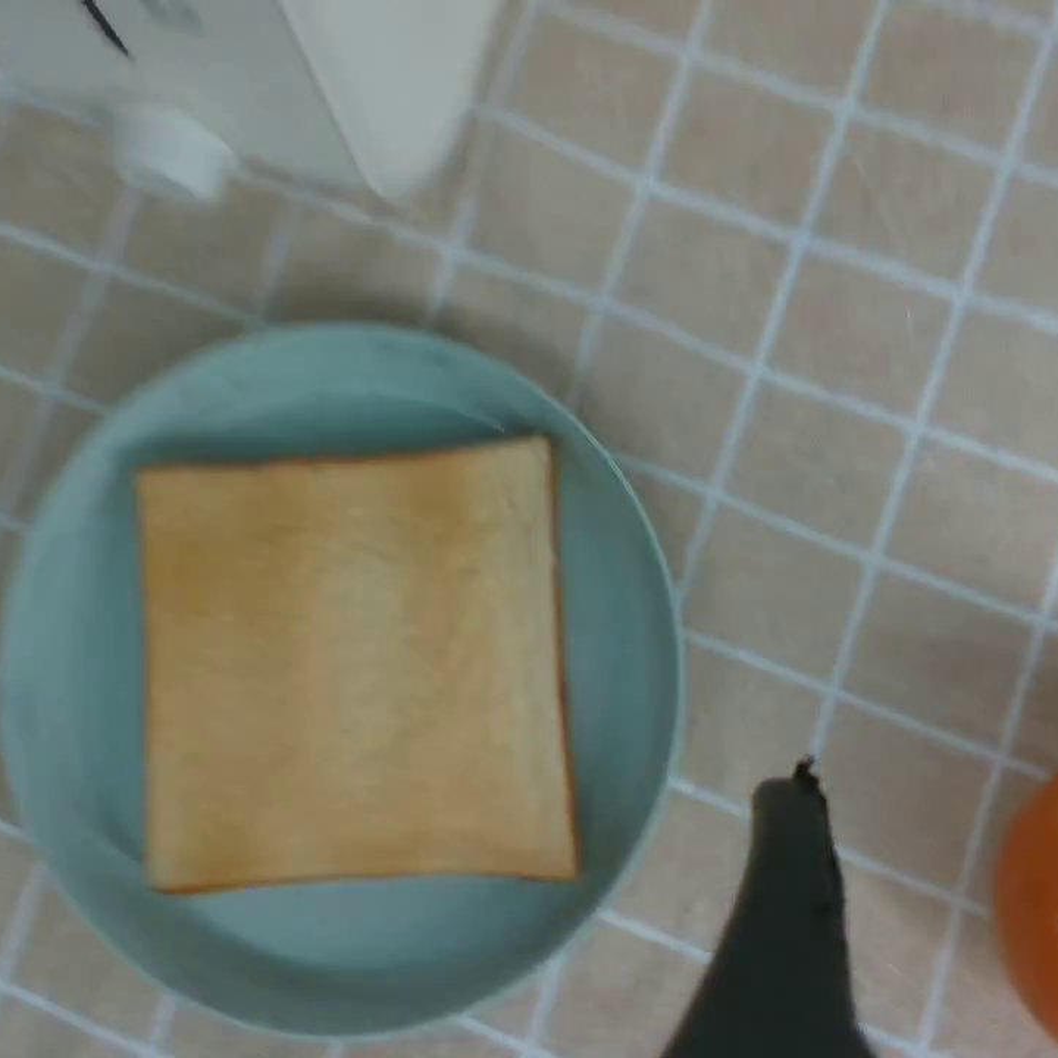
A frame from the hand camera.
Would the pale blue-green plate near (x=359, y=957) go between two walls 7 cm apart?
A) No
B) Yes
A
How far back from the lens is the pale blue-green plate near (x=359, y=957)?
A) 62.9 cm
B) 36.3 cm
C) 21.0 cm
B
